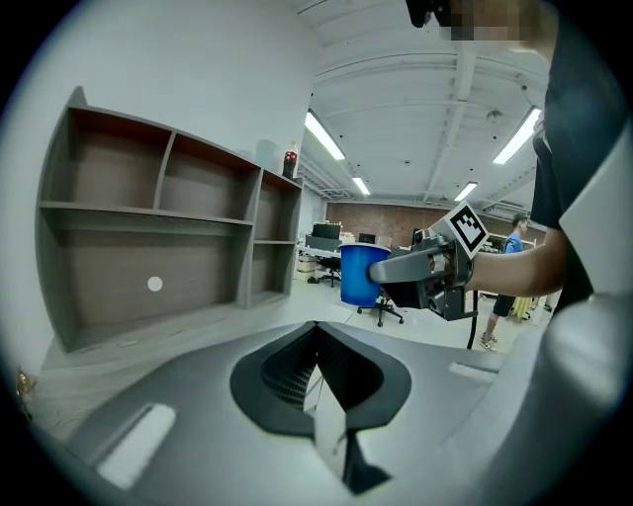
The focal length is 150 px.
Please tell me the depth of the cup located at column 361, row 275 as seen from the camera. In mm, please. ~180 mm.
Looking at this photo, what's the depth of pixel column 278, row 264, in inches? ~30.9 in.
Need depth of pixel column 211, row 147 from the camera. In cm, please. ~33.2 cm.
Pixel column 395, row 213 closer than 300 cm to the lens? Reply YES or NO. NO.
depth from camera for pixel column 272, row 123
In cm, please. ~60.9 cm.
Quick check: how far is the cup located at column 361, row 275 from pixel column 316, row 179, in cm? ~452.6 cm.
